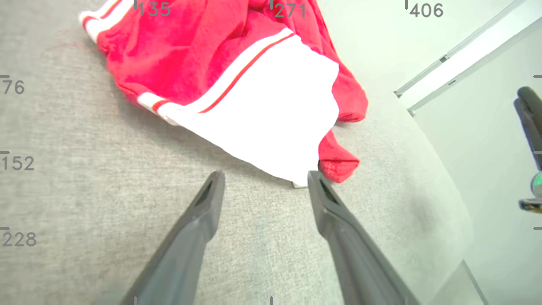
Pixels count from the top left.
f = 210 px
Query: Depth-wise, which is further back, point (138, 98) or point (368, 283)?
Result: point (138, 98)
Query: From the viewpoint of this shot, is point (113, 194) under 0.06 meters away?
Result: no
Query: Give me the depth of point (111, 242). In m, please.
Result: 0.096
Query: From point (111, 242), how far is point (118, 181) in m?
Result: 0.030
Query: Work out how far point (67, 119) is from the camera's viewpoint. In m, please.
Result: 0.105
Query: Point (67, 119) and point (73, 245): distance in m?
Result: 0.065
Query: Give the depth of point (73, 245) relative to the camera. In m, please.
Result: 0.087
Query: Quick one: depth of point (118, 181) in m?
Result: 0.107
